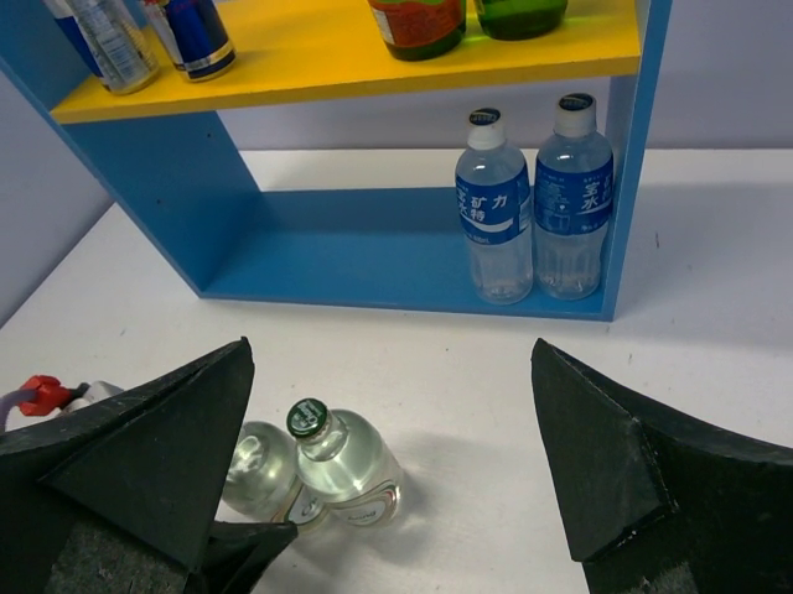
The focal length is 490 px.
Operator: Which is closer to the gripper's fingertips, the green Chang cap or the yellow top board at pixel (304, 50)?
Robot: The nearer one: the green Chang cap.
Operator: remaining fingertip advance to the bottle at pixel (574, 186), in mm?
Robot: Approximately 235 millimetres.
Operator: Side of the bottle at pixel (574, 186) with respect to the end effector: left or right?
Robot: Looks like right.
